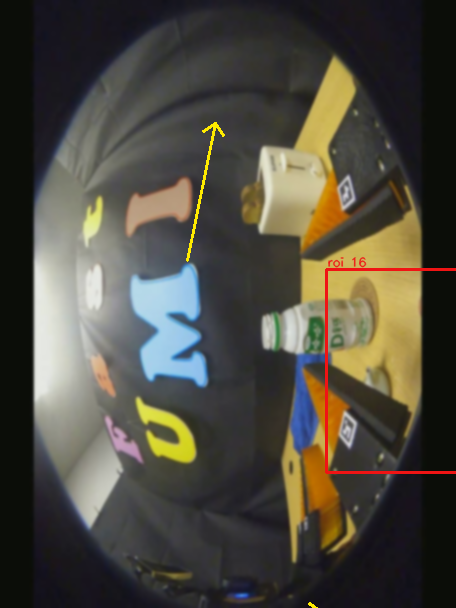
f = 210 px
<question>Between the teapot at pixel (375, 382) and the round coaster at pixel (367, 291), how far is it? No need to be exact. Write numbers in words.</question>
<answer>Twelve centimetres</answer>
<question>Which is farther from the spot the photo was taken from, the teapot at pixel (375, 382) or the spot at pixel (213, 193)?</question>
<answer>The spot at pixel (213, 193)</answer>
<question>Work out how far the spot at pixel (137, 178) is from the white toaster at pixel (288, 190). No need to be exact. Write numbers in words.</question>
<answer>Fifty-seven centimetres</answer>
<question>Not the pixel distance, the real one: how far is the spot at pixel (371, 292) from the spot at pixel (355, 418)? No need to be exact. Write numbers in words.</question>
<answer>Twenty-two centimetres</answer>
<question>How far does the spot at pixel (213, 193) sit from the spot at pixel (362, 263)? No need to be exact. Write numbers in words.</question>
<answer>Forty-seven centimetres</answer>
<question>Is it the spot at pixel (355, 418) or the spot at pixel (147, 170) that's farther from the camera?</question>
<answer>The spot at pixel (147, 170)</answer>
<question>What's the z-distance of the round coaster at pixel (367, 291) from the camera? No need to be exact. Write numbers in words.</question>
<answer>Twenty-two centimetres</answer>
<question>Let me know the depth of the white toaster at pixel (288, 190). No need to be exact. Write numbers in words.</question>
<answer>Twenty-nine centimetres</answer>
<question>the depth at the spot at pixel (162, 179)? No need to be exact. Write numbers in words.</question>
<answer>Fifty-three centimetres</answer>
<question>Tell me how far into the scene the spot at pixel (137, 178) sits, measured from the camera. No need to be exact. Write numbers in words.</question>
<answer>Fifty-four centimetres</answer>
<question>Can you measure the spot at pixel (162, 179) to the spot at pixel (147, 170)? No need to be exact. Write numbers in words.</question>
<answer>Nine centimetres</answer>
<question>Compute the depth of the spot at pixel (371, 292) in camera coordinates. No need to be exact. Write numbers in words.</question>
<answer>Twenty centimetres</answer>
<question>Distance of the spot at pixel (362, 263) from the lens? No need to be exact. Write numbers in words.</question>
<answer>Twenty-two centimetres</answer>
